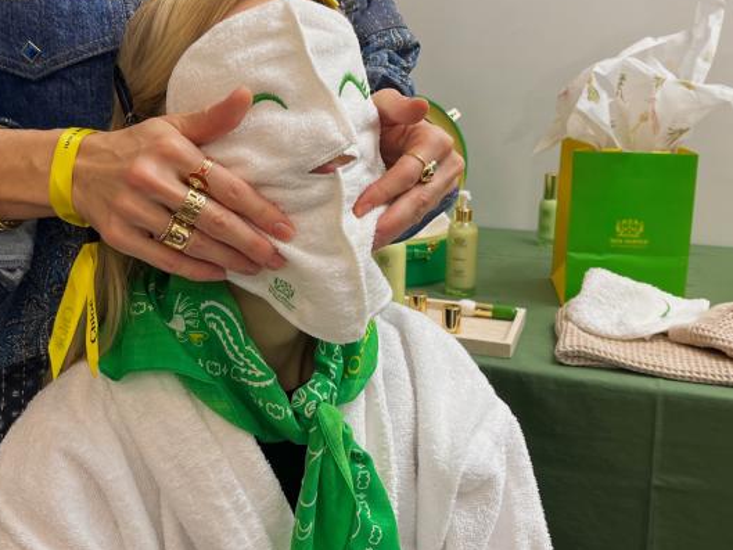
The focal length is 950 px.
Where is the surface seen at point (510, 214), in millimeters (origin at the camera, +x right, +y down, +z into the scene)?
(332, -143, 2249)

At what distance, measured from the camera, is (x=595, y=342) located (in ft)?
4.98

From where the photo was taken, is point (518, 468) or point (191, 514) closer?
point (191, 514)

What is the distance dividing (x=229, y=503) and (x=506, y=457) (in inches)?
13.2

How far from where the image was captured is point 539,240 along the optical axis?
214cm

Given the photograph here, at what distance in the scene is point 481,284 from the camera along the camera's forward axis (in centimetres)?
187

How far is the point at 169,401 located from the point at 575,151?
100 centimetres

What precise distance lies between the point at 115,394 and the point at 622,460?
87cm

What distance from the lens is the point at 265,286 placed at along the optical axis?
0.82 m

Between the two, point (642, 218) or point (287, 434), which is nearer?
point (287, 434)

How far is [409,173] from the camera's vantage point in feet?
2.85

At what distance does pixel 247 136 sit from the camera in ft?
2.53

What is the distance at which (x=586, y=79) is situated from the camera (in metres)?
1.67

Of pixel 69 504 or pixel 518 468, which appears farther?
pixel 518 468

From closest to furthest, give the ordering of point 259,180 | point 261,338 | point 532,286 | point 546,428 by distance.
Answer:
point 259,180
point 261,338
point 546,428
point 532,286

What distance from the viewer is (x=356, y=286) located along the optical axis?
2.60 ft

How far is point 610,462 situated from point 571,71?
958mm

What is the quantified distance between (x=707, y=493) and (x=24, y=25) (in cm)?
115

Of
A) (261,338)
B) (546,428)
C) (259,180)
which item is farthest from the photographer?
(546,428)

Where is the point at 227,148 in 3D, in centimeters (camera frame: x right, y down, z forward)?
(-11, -10, 77)

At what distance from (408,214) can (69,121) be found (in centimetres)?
35

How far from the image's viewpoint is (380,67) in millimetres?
1154

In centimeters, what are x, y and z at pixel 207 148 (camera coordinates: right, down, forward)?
(-13, -10, 78)
